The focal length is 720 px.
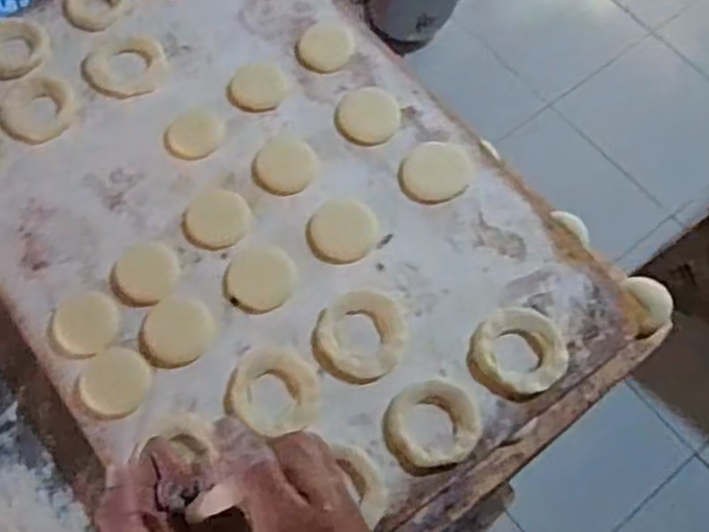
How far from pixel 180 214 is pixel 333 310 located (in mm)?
154

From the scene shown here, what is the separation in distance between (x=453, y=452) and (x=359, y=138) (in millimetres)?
278

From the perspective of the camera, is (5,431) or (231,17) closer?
(5,431)

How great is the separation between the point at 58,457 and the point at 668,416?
1.37 meters

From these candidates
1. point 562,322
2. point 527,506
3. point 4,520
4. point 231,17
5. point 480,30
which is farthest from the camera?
point 480,30

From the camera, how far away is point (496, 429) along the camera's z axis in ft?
1.83

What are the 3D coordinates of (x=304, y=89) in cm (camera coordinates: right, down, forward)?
(-4.7, -16.1, 66.7)

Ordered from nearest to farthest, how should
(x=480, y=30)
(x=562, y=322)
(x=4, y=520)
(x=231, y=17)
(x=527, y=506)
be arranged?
(x=4, y=520) → (x=562, y=322) → (x=231, y=17) → (x=527, y=506) → (x=480, y=30)

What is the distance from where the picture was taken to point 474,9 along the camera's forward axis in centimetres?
191.1

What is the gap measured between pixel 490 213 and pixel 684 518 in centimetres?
117.0

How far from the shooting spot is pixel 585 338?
0.60 metres

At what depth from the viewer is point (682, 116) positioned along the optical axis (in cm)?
191.2

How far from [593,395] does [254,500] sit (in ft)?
1.11

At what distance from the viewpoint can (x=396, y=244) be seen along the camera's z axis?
0.61 metres

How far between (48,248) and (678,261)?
131.8 centimetres

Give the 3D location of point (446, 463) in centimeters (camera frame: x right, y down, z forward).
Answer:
(6.6, 14.5, 53.7)

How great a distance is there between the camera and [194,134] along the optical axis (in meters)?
0.63

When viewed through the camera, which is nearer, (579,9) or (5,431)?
(5,431)

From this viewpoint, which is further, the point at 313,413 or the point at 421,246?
the point at 421,246

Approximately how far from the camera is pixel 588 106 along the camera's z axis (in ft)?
6.16

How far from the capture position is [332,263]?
59.4 centimetres

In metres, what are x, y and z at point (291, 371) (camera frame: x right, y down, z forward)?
(-0.049, 0.082, 0.552)

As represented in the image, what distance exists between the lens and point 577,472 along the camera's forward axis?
146.8cm
